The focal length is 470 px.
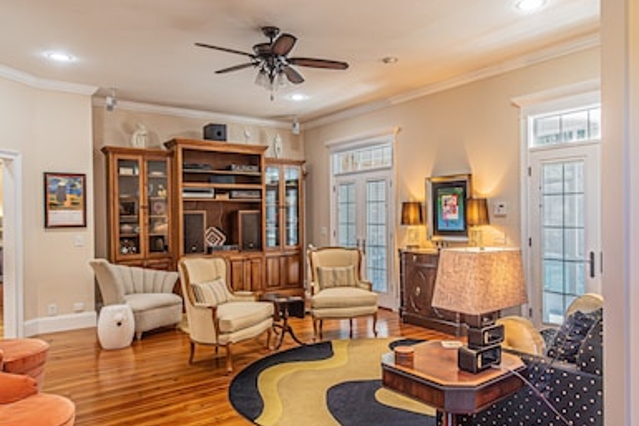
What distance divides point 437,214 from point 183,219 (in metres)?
3.50

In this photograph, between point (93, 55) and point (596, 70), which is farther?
point (93, 55)

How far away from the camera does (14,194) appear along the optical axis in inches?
219

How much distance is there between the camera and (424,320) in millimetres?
5440

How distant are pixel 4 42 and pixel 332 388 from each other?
418 cm

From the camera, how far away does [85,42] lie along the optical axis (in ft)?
14.9

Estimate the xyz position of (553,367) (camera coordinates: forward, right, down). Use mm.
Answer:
(2010, 1057, 695)

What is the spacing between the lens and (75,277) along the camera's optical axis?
6.07 m

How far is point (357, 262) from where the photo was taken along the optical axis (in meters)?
5.70

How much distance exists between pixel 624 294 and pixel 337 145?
6042mm

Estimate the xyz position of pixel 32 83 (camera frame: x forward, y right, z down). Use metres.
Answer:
(5.71, -3.14, -1.43)

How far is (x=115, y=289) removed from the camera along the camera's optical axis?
18.3 ft

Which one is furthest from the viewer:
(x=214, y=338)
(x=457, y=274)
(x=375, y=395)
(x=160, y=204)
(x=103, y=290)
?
(x=160, y=204)

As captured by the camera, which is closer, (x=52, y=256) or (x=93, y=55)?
(x=93, y=55)

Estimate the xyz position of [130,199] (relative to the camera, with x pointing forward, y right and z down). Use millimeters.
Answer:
(6609, -2452, -166)

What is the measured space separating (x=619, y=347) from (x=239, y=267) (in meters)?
5.89

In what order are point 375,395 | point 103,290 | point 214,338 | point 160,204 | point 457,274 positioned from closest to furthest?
point 457,274 < point 375,395 < point 214,338 < point 103,290 < point 160,204

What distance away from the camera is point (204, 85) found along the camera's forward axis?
232 inches

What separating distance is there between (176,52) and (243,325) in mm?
2654

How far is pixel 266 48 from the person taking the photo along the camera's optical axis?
156 inches

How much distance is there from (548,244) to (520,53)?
192 centimetres

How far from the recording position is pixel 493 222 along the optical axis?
4.98m

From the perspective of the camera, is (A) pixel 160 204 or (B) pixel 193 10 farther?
(A) pixel 160 204
